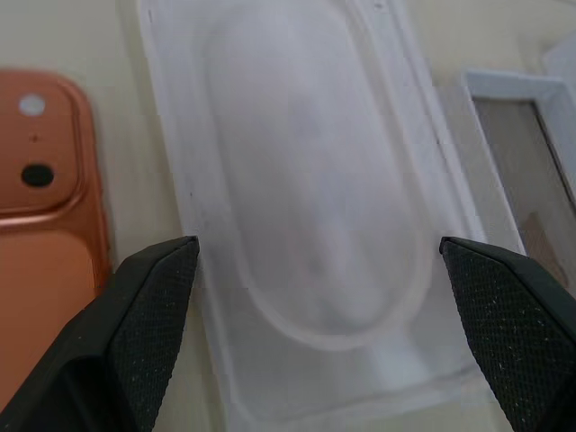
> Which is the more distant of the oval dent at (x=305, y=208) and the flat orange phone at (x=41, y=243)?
The oval dent.
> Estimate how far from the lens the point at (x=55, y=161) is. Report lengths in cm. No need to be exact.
9 cm.
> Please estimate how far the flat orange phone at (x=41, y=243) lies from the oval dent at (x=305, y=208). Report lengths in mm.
72 mm.
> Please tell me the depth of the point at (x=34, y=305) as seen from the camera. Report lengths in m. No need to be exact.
0.08 m.
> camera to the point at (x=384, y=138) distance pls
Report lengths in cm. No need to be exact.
12 cm.
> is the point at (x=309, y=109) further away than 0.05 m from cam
Yes.
